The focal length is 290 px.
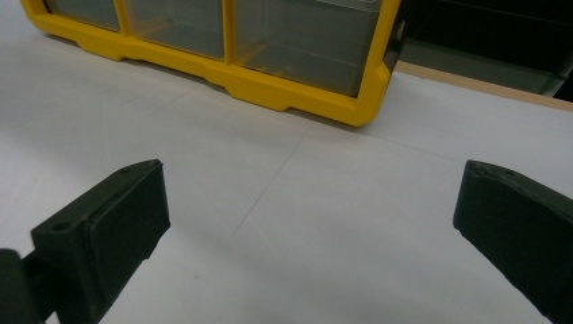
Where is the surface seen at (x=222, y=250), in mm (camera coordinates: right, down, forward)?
(-33, 46, 153)

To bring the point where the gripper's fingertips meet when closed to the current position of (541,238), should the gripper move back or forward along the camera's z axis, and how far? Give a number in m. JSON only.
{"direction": "back", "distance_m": 0.045}

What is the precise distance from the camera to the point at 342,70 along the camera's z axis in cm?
22.4

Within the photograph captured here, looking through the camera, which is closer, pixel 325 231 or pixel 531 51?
pixel 325 231

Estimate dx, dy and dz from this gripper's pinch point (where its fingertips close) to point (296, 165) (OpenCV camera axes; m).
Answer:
(-0.001, -0.004, 0.095)

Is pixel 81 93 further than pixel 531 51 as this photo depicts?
No

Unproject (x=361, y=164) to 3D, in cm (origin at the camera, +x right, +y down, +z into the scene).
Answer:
(5.5, 0.2, 21.3)

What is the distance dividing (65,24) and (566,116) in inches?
20.60

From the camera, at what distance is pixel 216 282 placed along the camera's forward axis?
13.9 cm

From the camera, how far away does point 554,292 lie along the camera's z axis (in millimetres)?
65

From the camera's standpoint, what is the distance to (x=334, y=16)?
203mm

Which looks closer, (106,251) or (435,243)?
(106,251)

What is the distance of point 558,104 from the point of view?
0.35 meters

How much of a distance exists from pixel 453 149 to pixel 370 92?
87 mm

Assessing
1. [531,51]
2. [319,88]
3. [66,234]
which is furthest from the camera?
[531,51]

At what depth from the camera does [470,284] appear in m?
0.15

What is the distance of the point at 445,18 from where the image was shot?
1.31 meters

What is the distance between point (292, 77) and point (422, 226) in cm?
15.0

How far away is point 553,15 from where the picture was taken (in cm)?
108.3

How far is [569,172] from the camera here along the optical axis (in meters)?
0.22

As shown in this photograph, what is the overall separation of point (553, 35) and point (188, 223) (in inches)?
59.43

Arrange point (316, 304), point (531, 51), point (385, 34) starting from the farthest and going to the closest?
point (531, 51), point (385, 34), point (316, 304)

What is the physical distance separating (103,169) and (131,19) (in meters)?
0.17

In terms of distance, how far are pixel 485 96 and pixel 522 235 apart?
0.30m

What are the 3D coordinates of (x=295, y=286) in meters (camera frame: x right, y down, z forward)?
(0.004, 0.060, 0.141)

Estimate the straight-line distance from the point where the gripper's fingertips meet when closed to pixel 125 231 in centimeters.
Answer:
6.5

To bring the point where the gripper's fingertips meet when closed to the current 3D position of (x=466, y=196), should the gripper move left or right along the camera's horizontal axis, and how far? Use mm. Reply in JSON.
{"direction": "right", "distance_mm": 44}
